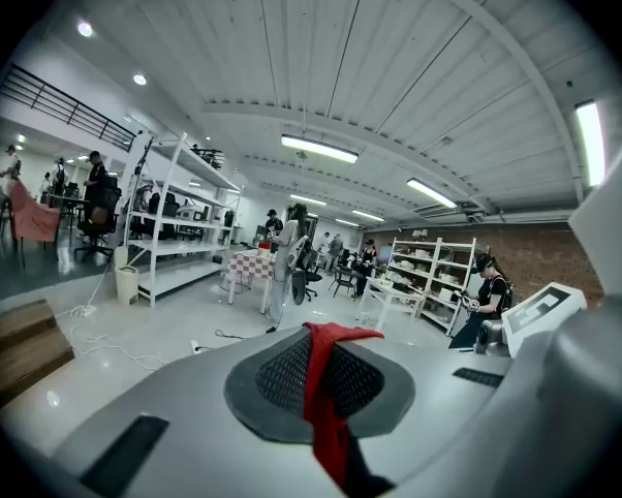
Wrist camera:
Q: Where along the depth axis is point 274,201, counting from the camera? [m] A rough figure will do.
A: The camera is 4.97 m from point 274,201.
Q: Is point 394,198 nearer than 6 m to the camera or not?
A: Yep.
